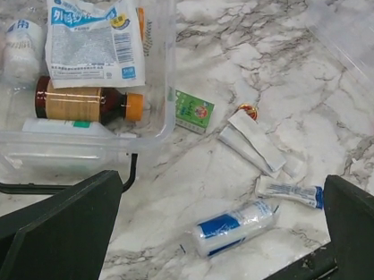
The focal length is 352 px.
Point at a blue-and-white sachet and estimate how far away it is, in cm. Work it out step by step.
Location: (92, 32)
Opposite edges: (47, 35), (140, 33)
Size in the image = √((140 − 47)² + (35 − 33)²) = 93 px
Real size ≈ 8.9 cm
Distance = focal length × real size / size in the image = 352 × 8.9 / 93 = 33.7 cm
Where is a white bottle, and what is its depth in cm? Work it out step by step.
Location: (20, 50)
Opposite edges: (19, 85), (27, 19)
Size in the image = √((27 − 19)² + (85 − 19)²) = 66 px
Real size ≈ 6.4 cm
Distance = focal length × real size / size in the image = 352 × 6.4 / 66 = 34.1 cm
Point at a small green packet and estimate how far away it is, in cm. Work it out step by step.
Location: (194, 112)
Opposite edges: (184, 128), (196, 96)
Size in the image = √((196 − 184)² + (128 − 96)²) = 34 px
Real size ≈ 3.9 cm
Distance = focal length × real size / size in the image = 352 × 3.9 / 34 = 40.4 cm
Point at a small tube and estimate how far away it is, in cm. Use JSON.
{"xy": [292, 192], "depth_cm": 40.6}
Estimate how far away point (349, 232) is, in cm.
11.4
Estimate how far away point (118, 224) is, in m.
0.348
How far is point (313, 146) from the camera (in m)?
0.448
